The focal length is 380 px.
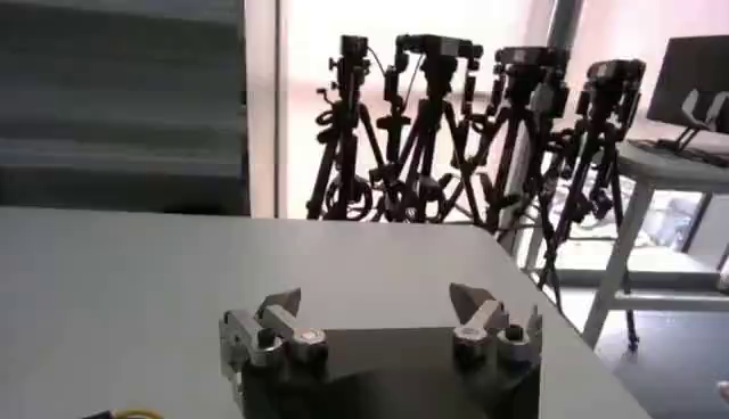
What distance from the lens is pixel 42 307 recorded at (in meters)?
0.318

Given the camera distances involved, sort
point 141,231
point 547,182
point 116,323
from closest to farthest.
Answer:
point 116,323
point 141,231
point 547,182

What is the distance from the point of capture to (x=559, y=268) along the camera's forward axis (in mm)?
1955

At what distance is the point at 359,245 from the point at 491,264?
0.539ft

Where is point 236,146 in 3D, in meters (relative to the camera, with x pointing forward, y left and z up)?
(0.992, 0.349, 0.185)

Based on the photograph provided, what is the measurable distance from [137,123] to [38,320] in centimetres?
82.1

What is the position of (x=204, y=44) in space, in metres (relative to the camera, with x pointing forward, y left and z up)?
(0.893, 0.393, 0.409)

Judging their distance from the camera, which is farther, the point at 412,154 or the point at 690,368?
the point at 690,368

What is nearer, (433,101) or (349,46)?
(349,46)

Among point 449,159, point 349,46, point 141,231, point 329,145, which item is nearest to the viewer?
point 141,231

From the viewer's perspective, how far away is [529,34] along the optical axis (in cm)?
151.0

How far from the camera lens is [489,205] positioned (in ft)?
4.083

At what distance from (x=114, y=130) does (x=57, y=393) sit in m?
0.940

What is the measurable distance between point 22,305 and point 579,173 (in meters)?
1.348

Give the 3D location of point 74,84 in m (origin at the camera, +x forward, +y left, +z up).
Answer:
(0.929, 0.733, 0.328)

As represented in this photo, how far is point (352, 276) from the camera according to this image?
0.410 meters

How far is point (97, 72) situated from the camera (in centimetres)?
91.8

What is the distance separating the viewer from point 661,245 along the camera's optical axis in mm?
2164

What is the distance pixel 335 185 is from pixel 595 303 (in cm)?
107.3

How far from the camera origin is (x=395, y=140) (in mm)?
1117

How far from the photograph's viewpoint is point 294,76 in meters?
1.287

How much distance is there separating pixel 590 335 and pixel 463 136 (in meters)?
0.896

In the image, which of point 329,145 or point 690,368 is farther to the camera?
point 690,368
